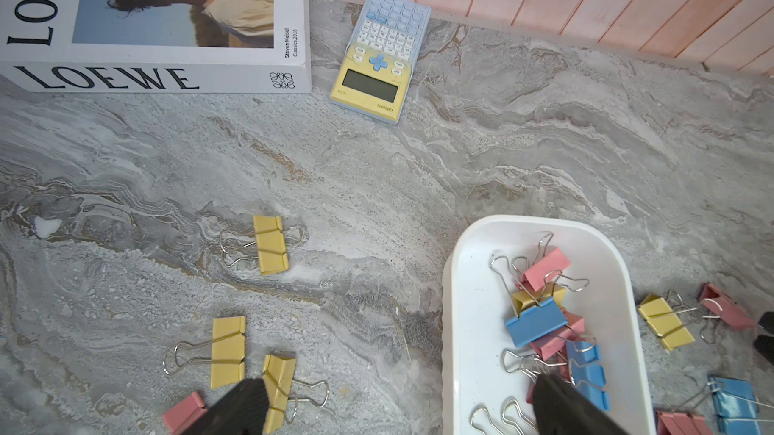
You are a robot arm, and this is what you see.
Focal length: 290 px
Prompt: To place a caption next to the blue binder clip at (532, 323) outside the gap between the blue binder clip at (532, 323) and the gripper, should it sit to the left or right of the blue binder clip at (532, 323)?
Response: Right.

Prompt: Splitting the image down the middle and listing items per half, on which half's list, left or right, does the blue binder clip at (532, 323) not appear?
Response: Left.

